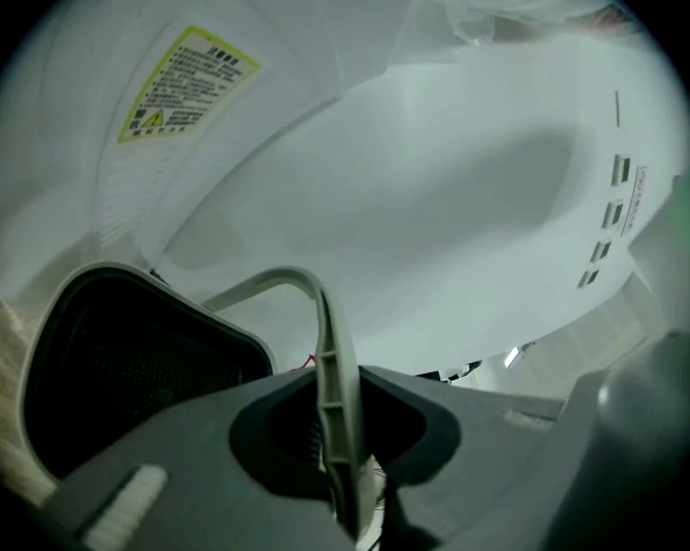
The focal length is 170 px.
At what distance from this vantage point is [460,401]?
0.049 meters

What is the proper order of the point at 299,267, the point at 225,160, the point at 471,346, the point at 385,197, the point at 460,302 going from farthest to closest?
the point at 471,346 → the point at 460,302 → the point at 299,267 → the point at 385,197 → the point at 225,160

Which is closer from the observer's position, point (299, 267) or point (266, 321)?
point (299, 267)

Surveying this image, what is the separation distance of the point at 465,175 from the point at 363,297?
304 mm

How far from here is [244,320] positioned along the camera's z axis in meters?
0.493

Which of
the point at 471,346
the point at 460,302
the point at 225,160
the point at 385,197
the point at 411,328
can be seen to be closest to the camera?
the point at 225,160

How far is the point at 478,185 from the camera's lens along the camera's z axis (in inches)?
8.68

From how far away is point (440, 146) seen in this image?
0.635 feet

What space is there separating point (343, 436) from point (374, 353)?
0.557 metres

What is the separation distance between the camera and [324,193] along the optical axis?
248mm

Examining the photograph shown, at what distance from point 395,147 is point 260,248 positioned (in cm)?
28.5

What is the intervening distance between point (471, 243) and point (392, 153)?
0.217 metres

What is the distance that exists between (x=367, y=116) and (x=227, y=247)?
337mm

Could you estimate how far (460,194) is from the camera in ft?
0.767

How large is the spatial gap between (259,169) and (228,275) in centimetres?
26.4

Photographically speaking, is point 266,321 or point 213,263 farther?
point 266,321

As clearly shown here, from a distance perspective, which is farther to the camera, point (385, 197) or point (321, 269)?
point (321, 269)

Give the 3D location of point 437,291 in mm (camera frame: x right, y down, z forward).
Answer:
(210, 37, 373)

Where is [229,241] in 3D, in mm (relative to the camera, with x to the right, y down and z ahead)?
(-230, -68, 307)

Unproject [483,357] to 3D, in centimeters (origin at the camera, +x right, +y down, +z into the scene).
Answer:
(63.2, 37.1, 63.5)

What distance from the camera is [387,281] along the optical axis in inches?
14.11

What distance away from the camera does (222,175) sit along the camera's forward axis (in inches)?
7.69

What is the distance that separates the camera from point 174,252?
32.6 cm
